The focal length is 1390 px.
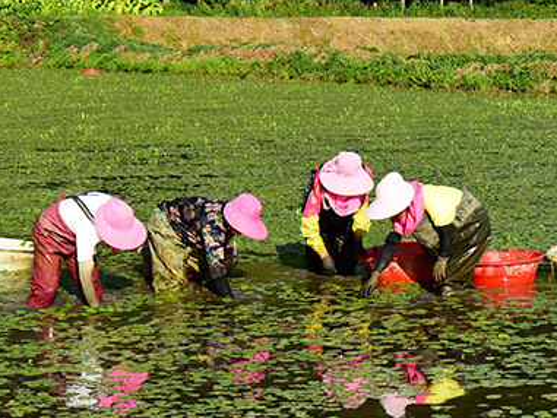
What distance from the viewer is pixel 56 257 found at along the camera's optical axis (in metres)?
12.0

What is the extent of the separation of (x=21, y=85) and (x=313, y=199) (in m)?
26.1

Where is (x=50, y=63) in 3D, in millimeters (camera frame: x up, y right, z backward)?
(4756, -7456, -45571)

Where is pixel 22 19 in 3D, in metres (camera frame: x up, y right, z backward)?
(6.51, -8.80, -47.97)

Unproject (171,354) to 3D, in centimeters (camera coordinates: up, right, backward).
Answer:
(-113, -83, -1077)

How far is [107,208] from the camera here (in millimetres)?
11476

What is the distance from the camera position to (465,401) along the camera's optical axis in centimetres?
946

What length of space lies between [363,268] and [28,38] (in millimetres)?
35322

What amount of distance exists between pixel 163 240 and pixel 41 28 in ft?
118

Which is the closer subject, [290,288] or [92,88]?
[290,288]

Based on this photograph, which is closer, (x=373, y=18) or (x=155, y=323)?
(x=155, y=323)

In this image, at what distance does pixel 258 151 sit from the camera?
22.7 meters

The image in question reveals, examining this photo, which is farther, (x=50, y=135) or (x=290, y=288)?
(x=50, y=135)

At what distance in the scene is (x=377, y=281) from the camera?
508 inches

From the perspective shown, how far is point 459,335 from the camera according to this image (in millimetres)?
11264

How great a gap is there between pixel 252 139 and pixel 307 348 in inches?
541

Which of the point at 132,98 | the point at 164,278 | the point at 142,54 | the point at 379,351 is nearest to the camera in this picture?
the point at 379,351

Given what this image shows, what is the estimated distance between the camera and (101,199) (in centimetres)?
1156

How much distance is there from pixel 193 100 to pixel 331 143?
32.2 ft

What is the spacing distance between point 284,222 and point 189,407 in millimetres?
6869

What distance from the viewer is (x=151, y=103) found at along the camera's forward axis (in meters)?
32.2

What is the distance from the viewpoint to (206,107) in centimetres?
3099

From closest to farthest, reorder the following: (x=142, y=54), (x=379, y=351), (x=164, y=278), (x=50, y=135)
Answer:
(x=379, y=351) → (x=164, y=278) → (x=50, y=135) → (x=142, y=54)
